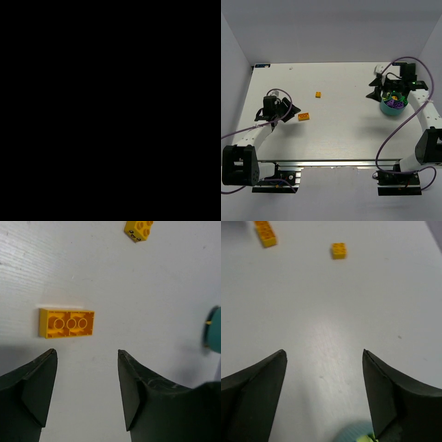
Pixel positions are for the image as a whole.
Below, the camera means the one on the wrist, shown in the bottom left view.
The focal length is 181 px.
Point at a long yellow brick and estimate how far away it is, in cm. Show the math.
Pixel: (66, 323)
Opposite edges: (38, 323), (93, 323)
Span in pixels = 93 - 38 = 55 px
Real span: about 6.8 cm
Distance from the camera = focal length * real span / span in pixels = 181 * 6.8 / 55 = 22.4 cm
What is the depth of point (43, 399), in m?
0.114
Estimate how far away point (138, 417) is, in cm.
8.2
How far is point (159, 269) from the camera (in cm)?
32.9
